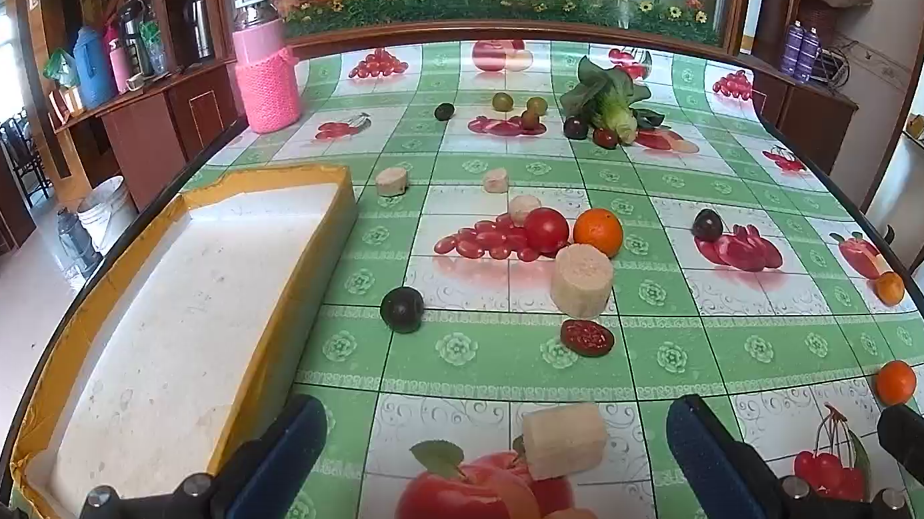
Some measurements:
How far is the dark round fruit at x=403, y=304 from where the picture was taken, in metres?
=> 0.222
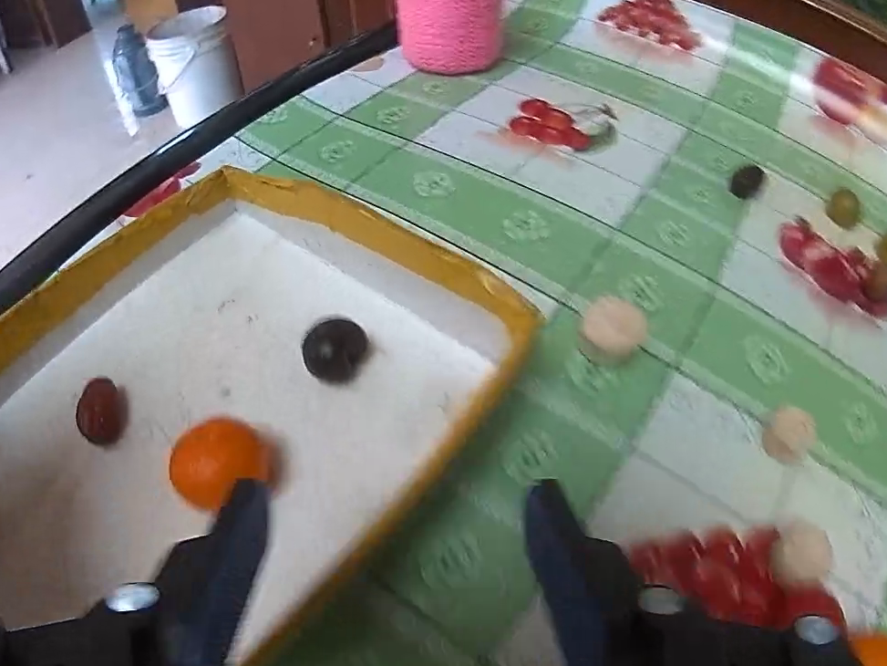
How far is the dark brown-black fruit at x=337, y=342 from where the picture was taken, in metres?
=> 0.211
